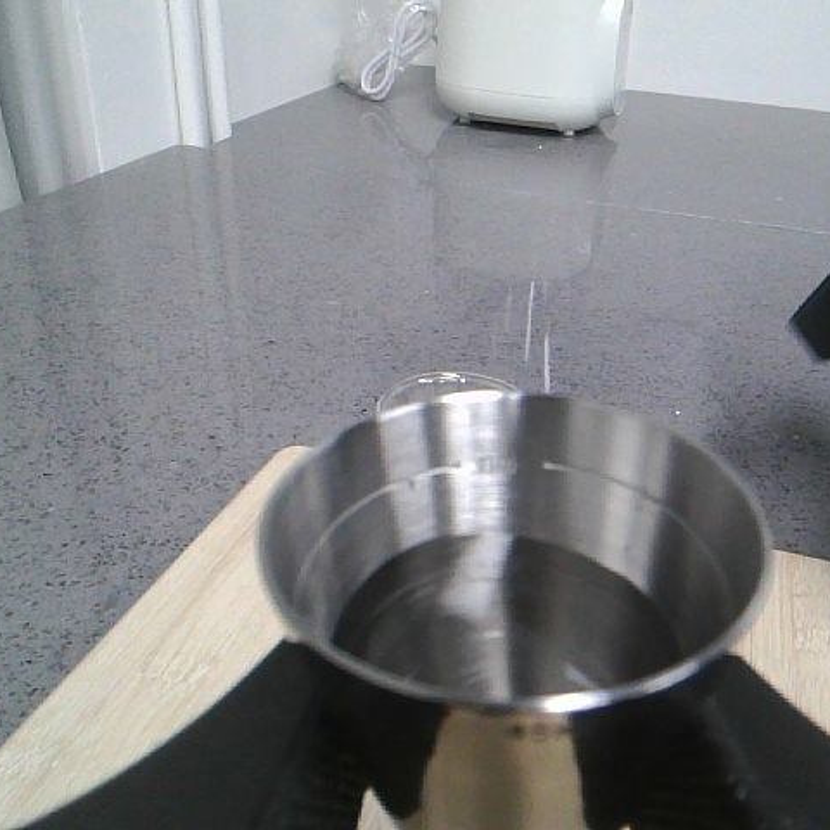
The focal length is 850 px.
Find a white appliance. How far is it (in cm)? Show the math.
Pixel: (516, 61)
Edge pixels: (436, 67), (625, 67)
Size in pixels = 625 − 436 = 189 px
Actual size ≈ 20.7 cm
Depth = focal length × actual size / size in pixels = 850 × 20.7 / 189 = 93.1 cm
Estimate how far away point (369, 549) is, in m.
0.099
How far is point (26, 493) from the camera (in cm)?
33.3
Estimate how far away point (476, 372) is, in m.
0.450
